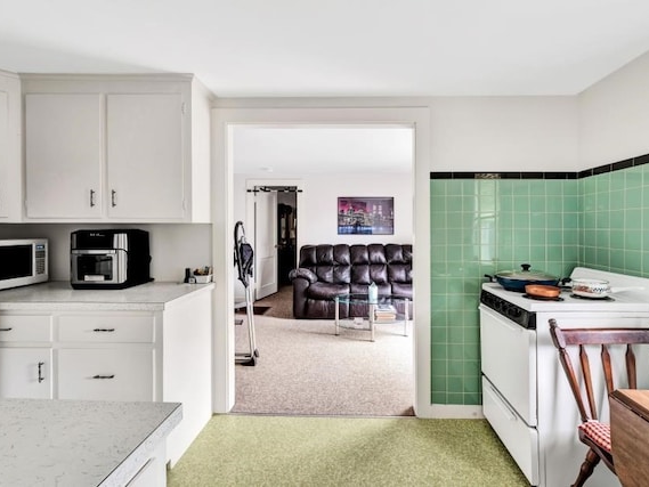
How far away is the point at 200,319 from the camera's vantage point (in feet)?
8.12

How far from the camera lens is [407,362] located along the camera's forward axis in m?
3.79

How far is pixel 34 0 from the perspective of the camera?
156 centimetres

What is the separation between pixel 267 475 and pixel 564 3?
264cm

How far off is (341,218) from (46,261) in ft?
15.3

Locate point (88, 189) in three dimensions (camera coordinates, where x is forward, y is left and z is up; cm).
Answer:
(233, 146, 33)

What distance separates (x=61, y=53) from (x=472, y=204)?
2630 mm

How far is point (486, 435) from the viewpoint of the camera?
2.44m

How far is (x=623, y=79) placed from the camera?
2.21 metres

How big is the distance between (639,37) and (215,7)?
202 centimetres

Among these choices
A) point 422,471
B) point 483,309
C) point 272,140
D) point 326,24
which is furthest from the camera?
point 272,140

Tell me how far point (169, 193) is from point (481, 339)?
7.37ft

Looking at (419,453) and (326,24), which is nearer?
(326,24)

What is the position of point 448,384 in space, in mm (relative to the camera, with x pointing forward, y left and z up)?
(2667, -865, -985)

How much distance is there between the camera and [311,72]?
2257 millimetres

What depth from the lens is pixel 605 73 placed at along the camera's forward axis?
230 cm

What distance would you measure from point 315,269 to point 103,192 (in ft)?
12.8

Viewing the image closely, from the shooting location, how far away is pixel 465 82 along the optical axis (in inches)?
95.4

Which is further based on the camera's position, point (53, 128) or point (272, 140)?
point (272, 140)

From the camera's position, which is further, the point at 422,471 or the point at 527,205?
the point at 527,205

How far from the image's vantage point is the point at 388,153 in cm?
487

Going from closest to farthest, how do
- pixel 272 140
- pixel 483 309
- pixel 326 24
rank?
pixel 326 24, pixel 483 309, pixel 272 140

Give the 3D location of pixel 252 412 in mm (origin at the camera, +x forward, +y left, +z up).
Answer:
(2730, 518, -1214)
